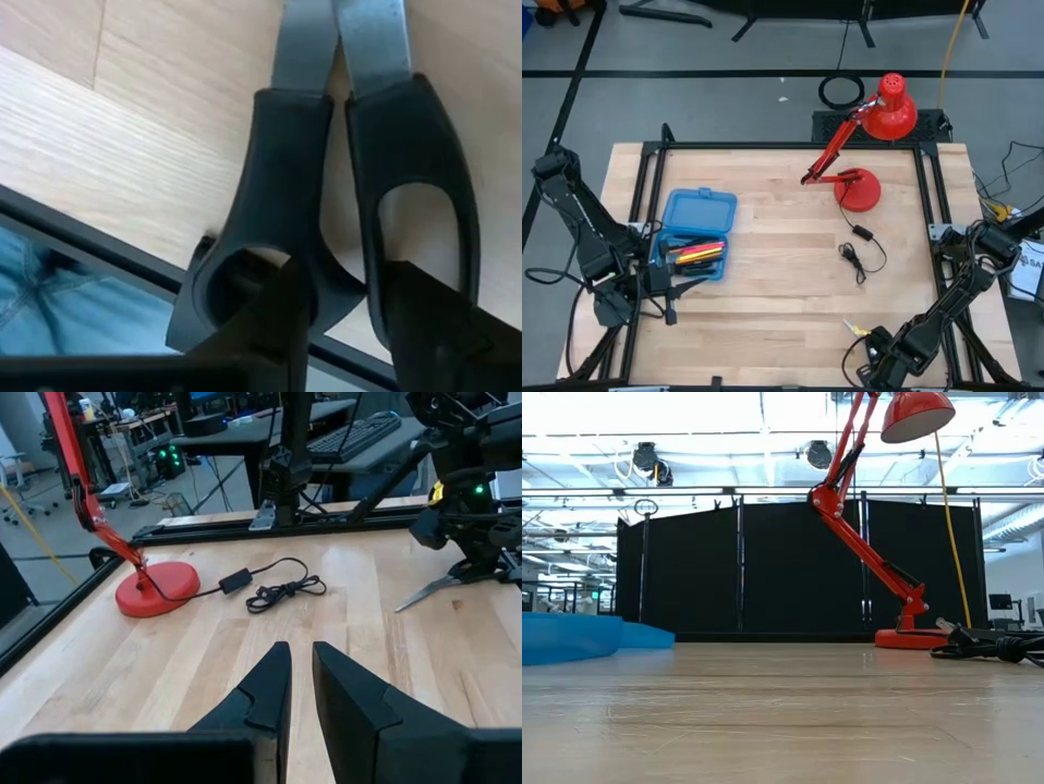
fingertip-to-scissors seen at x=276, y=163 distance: 46 millimeters.
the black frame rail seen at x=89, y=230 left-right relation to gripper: Left.
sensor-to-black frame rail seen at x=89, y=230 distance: 96 millimeters.
